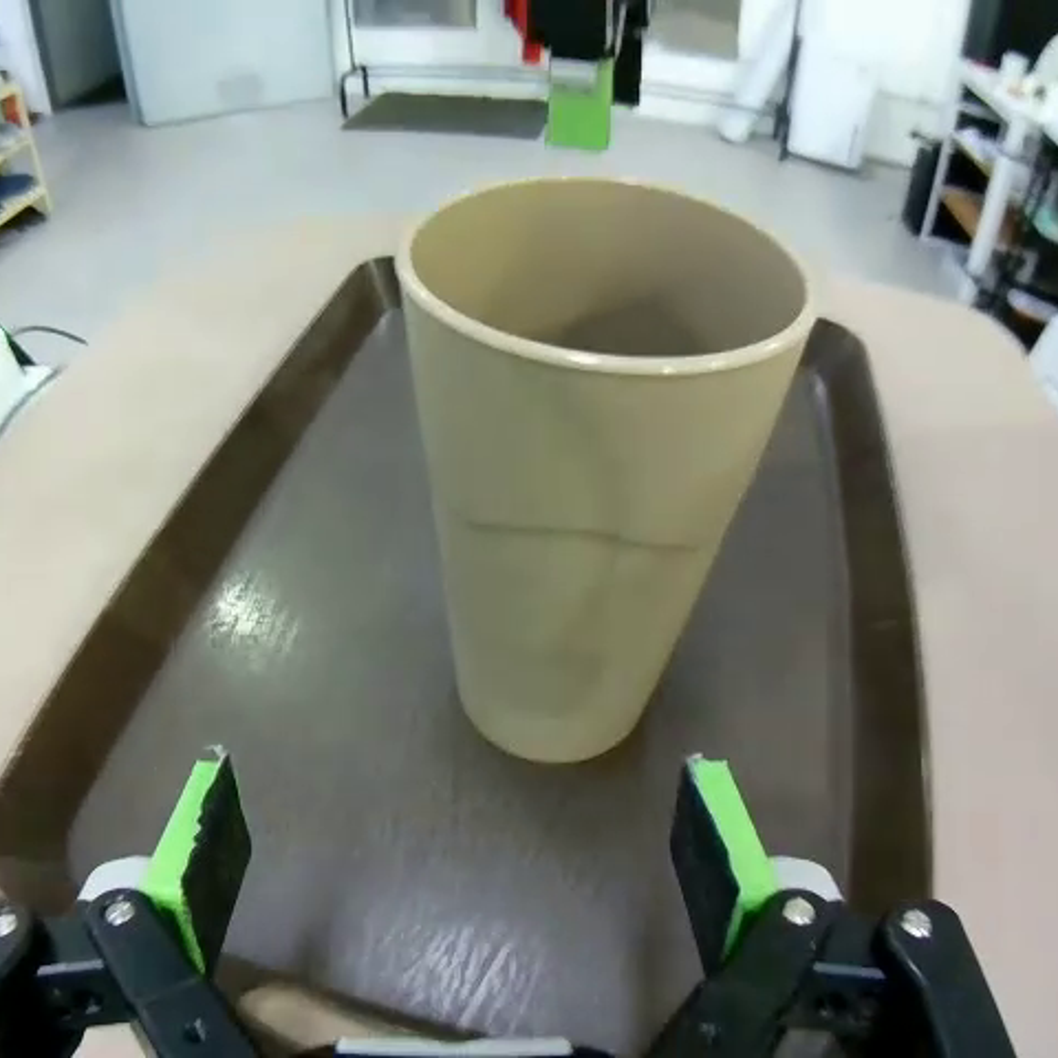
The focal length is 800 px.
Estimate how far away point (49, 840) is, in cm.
22.3
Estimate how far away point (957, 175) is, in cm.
233.1
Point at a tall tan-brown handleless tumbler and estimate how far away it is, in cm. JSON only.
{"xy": [607, 329], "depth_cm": 20.1}
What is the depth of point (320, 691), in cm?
26.9
